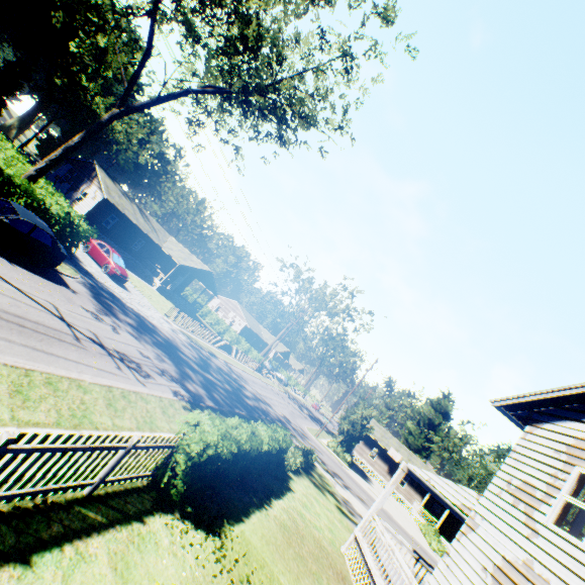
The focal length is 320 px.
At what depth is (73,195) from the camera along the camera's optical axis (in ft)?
117

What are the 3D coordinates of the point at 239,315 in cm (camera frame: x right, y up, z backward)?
(-1113, -484, -6806)

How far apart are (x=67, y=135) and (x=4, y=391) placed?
82.1 metres

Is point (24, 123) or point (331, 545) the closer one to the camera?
point (331, 545)

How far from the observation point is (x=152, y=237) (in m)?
40.4

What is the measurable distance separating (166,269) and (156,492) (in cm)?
4284

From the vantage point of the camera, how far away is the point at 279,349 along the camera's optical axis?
75234 mm

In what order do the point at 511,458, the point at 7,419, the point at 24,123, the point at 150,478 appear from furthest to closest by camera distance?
1. the point at 24,123
2. the point at 511,458
3. the point at 150,478
4. the point at 7,419

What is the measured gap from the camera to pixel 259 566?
27.4ft

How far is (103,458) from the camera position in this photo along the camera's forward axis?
19.3 feet

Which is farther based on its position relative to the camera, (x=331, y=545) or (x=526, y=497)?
(x=331, y=545)

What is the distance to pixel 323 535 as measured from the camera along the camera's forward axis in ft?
44.5

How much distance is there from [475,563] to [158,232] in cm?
4538

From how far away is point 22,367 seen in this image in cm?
753

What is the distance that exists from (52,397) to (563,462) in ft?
41.2

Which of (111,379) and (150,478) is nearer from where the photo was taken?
(150,478)

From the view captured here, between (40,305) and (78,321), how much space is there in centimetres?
159

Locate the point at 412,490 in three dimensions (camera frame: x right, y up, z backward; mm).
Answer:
(16727, -27593, -46046)

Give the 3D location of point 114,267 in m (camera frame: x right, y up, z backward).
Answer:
(-13.73, 1.96, -24.76)

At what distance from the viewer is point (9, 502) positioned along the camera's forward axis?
4.82 metres

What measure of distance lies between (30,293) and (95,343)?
9.11 ft

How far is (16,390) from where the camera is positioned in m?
6.74

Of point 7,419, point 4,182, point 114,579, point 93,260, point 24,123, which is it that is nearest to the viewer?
point 114,579
